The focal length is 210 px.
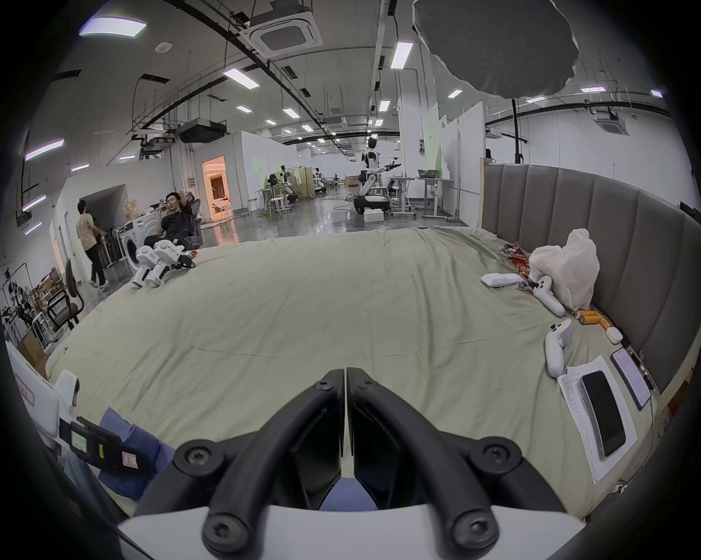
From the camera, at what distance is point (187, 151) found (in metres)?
4.753

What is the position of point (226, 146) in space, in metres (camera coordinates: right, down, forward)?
(-4.044, -4.382, 5.045)

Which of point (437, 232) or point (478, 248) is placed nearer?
point (478, 248)

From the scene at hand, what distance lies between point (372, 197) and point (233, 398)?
4031 millimetres

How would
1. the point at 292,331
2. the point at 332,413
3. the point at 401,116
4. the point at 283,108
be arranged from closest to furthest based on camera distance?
1. the point at 332,413
2. the point at 292,331
3. the point at 401,116
4. the point at 283,108

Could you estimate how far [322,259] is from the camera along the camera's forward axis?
697 millimetres

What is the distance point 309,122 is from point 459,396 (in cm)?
811.1

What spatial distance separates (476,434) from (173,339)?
590mm

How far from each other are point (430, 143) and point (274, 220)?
3.750 meters

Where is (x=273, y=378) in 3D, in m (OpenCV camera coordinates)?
(-0.119, 0.151, 0.282)

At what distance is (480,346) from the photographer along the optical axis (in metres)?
0.301

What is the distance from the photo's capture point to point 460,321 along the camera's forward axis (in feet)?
1.204

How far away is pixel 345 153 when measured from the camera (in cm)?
594.3

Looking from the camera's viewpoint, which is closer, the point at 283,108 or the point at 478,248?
the point at 478,248

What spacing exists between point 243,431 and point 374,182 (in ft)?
13.839

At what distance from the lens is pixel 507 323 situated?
338 mm

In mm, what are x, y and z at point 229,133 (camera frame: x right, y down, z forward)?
(-4156, -5062, 5133)

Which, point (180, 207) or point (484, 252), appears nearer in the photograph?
point (484, 252)

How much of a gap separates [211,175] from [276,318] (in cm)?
775.5

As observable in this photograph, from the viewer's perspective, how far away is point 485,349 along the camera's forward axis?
29.4 cm

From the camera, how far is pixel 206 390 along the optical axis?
250mm

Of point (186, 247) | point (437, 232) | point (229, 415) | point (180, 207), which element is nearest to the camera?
point (229, 415)

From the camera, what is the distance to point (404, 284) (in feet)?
1.671
